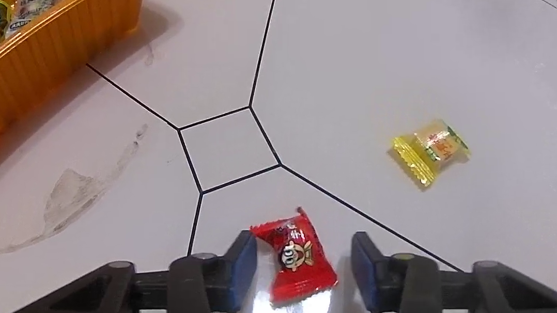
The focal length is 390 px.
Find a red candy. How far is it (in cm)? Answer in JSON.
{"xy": [305, 274], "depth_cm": 15.6}
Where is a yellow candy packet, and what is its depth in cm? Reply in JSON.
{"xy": [425, 151], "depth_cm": 20.6}
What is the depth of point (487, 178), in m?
0.21
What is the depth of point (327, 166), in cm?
20.9
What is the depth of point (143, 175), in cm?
19.3
